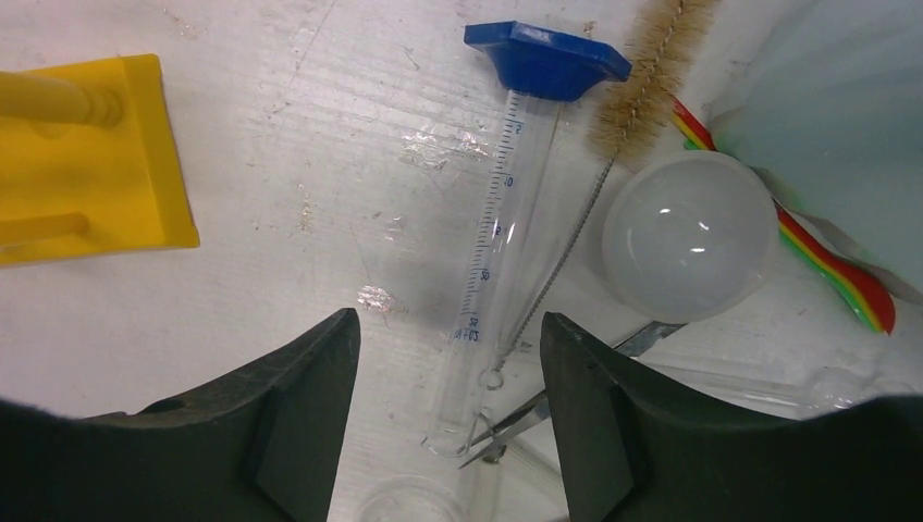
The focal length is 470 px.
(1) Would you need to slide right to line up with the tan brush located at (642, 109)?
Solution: yes
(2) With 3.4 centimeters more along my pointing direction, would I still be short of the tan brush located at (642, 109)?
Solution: yes
